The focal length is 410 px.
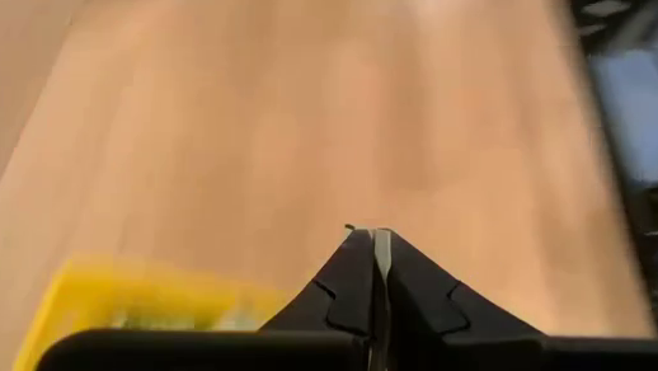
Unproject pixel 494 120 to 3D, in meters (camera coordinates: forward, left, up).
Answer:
(0.384, -0.154, 0.061)

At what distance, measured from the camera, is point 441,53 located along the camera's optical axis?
404 mm

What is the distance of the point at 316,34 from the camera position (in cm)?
36.5

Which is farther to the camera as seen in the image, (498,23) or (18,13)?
(498,23)

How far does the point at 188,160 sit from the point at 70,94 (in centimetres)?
9.2

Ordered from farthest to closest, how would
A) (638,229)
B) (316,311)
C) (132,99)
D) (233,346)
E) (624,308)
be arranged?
(638,229) → (624,308) → (132,99) → (316,311) → (233,346)

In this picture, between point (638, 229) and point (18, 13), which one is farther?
point (638, 229)

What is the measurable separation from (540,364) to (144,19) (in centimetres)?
35.8

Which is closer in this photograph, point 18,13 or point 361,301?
point 361,301

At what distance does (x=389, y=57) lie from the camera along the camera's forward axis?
37.9 centimetres

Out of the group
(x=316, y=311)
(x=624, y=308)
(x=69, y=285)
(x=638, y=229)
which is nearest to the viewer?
(x=316, y=311)

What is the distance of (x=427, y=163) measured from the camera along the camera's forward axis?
13.30 inches

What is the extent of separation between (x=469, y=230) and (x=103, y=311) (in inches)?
9.92

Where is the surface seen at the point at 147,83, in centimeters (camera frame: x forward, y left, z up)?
(29.3, 13.2, 7.4)

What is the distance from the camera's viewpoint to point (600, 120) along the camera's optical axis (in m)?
0.434

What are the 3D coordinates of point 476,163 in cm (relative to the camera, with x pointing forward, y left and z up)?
(35.4, -12.6, 1.9)

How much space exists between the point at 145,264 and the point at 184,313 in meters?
0.060

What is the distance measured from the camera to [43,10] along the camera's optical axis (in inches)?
11.59

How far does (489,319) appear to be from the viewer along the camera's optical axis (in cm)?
6.2

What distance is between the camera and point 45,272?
0.730 feet

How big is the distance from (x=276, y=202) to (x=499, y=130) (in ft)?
0.741

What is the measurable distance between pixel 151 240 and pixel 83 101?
112mm

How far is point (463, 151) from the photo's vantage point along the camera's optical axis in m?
0.355
